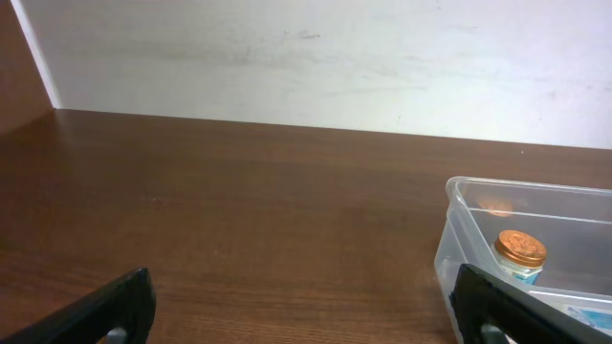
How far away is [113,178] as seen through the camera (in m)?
0.45

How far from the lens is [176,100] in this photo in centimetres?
62.0

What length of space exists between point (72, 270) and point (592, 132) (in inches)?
33.10

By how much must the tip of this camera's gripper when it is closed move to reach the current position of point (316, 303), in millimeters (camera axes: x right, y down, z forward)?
(11, 88, 196)

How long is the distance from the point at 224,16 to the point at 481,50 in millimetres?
444

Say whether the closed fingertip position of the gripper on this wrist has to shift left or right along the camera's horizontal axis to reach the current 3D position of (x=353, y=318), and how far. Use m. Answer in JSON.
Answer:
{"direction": "right", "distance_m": 0.043}

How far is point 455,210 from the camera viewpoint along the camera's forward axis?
271mm

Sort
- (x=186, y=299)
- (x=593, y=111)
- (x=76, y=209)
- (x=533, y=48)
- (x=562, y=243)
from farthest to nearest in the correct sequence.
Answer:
(x=593, y=111) > (x=533, y=48) > (x=76, y=209) > (x=562, y=243) > (x=186, y=299)

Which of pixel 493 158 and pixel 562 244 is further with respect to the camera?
pixel 493 158

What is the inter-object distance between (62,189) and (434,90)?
0.61 meters

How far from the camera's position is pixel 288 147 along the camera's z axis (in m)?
0.56

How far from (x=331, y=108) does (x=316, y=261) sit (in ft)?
1.14

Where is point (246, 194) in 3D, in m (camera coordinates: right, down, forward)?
(-0.084, 0.029, 0.433)

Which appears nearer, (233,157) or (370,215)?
(370,215)

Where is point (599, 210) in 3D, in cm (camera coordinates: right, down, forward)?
(27.6, 3.5, 29.0)

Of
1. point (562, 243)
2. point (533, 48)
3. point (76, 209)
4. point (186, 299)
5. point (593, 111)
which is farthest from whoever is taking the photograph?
point (593, 111)

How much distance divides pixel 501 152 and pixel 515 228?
1.111 feet

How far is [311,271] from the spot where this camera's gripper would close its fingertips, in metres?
0.24

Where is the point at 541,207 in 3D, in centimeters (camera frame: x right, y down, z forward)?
(22.4, 3.3, 29.3)

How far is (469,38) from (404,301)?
1.476 ft

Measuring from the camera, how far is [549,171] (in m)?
0.53

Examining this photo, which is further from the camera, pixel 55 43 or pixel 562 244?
pixel 55 43

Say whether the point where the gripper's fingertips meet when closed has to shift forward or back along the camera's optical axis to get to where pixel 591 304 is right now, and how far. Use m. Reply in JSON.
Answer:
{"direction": "forward", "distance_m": 0.097}

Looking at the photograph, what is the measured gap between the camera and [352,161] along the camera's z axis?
53.3 centimetres

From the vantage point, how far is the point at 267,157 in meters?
0.53

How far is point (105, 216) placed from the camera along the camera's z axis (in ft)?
1.25

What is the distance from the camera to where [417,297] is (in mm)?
301
